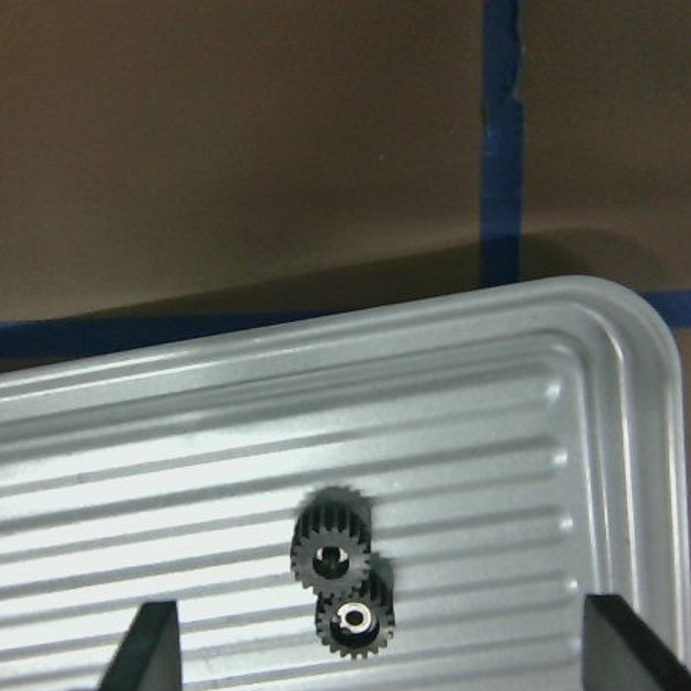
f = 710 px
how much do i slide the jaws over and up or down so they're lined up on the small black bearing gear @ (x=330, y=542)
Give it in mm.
Left 10 mm; up 9 mm.
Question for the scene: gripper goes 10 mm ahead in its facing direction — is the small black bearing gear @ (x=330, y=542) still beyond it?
Yes.
